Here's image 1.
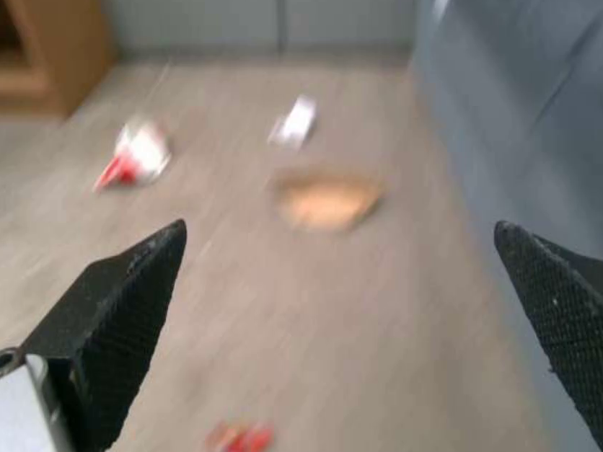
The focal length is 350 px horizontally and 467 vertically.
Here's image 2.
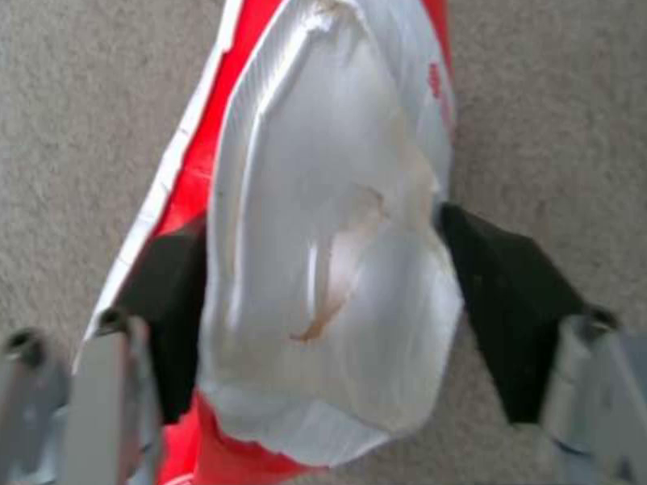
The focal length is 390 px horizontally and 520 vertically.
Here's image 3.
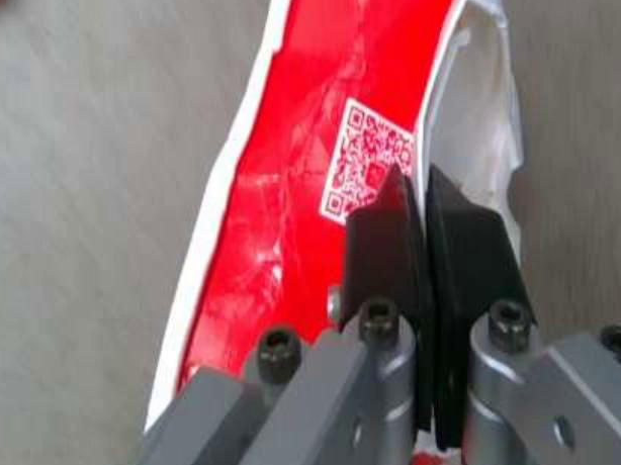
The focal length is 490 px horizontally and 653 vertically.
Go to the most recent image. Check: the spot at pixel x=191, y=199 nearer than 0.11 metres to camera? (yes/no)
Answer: no
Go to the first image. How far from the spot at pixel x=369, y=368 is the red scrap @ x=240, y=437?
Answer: around 0.169 metres
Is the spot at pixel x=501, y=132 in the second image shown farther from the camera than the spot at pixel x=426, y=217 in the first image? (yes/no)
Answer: no
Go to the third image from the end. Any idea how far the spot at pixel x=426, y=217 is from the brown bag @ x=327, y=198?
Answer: around 0.176 metres
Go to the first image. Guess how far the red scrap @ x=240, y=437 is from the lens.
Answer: around 0.402 metres
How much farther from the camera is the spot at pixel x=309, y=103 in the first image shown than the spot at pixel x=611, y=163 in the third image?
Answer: 0.607 metres
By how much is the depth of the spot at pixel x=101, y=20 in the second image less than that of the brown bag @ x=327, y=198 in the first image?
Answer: 0.496 metres
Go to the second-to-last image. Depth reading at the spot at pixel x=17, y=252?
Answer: around 0.135 metres
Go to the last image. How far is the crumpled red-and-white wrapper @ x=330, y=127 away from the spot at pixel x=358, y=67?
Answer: around 0.017 metres
